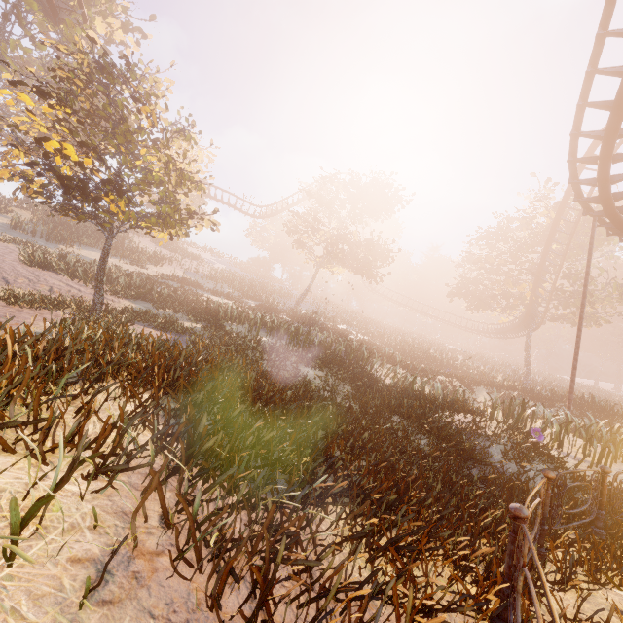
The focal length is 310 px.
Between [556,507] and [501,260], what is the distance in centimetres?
3115

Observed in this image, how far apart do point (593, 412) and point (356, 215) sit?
75.3 ft

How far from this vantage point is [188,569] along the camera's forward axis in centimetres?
177

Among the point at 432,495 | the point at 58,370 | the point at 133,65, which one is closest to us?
the point at 58,370

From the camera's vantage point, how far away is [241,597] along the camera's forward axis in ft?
5.90

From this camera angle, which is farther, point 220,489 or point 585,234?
point 585,234

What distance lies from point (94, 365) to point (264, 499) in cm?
237

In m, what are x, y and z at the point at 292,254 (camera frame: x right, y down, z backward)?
(-3.74, -11.23, -61.41)

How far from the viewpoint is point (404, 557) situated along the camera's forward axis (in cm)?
298

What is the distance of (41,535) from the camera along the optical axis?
145 cm

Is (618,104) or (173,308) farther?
(173,308)

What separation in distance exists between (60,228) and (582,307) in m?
37.1

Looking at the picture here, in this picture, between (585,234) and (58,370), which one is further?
(585,234)

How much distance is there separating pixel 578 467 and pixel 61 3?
2969 centimetres

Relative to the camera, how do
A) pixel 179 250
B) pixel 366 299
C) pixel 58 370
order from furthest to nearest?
1. pixel 366 299
2. pixel 179 250
3. pixel 58 370

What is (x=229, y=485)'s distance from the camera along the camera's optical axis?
2.35 meters

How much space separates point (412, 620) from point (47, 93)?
10443 millimetres

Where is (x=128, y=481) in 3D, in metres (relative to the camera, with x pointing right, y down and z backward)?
(-1.26, 1.16, -2.13)

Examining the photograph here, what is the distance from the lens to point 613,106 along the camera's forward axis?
9320 mm

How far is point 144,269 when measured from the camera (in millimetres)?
27141

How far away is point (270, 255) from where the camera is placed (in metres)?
62.3

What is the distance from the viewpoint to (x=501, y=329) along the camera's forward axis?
42812 mm

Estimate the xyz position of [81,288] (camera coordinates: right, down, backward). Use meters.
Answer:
(-9.46, -0.94, -12.80)
